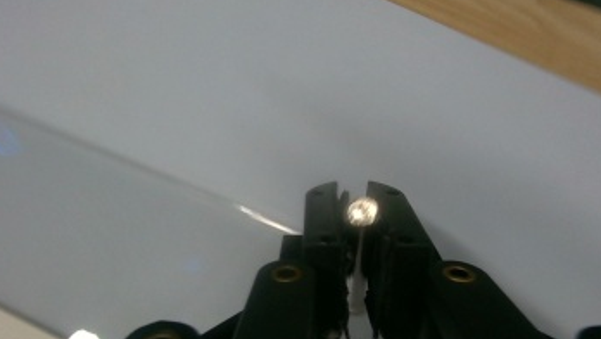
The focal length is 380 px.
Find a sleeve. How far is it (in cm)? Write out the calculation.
Pixel: (78, 225)
Edges: (54, 329), (120, 163)
Apparent size = sqrt((120 - 54)^2 + (329 - 163)^2) = 179 px
True size ≈ 6.9 cm
Depth = focal length * true size / apparent size = 380 * 6.9 / 179 = 14.6 cm
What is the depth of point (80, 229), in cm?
15.0
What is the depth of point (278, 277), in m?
0.07
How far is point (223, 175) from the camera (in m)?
0.16
